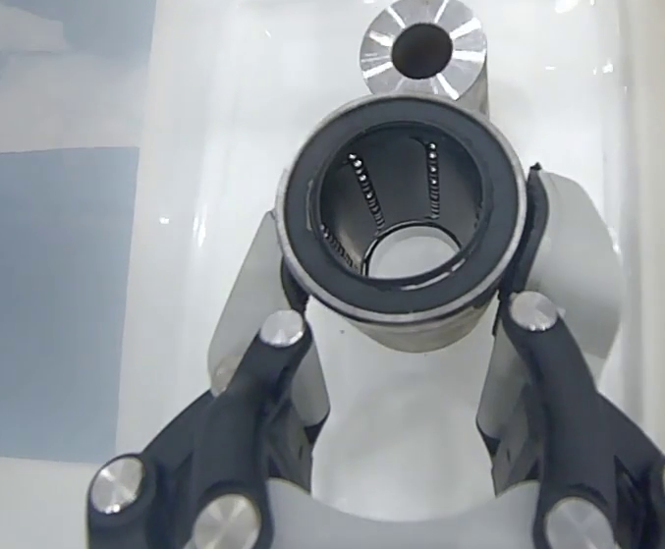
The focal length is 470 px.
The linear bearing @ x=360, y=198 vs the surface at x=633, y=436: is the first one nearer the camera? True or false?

false

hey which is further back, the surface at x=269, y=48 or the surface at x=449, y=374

the surface at x=269, y=48

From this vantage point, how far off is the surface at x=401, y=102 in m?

0.105 m

